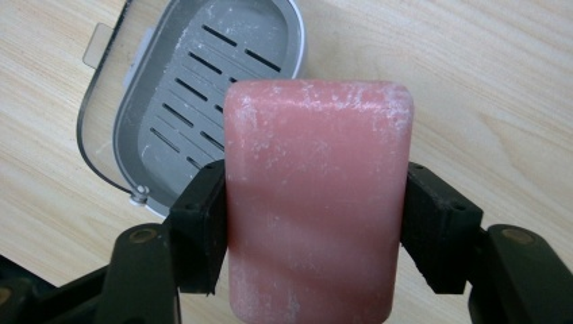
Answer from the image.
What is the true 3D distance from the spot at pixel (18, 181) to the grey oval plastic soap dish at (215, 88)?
approx 18.8 centimetres
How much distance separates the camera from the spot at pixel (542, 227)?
Looks like 18.4 centimetres.
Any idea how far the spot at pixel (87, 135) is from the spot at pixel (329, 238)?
roughly 13.1 centimetres
